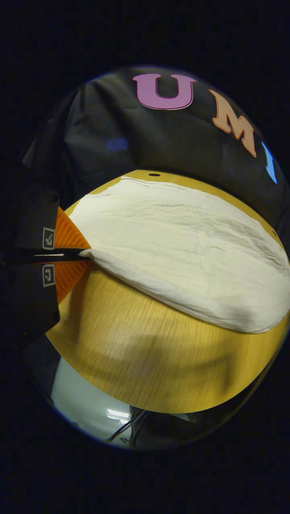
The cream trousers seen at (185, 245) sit fifteen centimetres from the camera.
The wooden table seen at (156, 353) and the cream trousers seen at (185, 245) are twelve centimetres apart.
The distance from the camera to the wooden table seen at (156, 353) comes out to eight centimetres.
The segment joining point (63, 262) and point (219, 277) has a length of seventeen centimetres.
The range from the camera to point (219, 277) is eleven centimetres.
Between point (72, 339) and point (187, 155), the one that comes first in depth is point (72, 339).
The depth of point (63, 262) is eight centimetres.
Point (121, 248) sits fourteen centimetres from the camera.
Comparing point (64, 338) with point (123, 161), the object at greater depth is point (123, 161).
